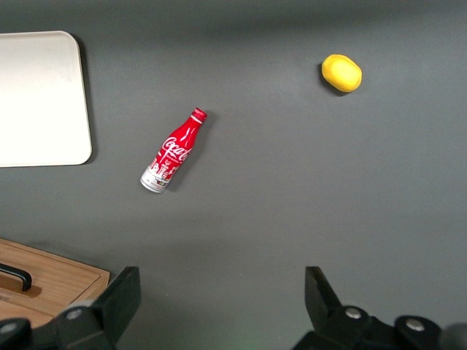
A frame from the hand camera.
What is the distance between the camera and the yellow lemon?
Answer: 53.0 centimetres
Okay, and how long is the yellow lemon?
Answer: 8.4 centimetres
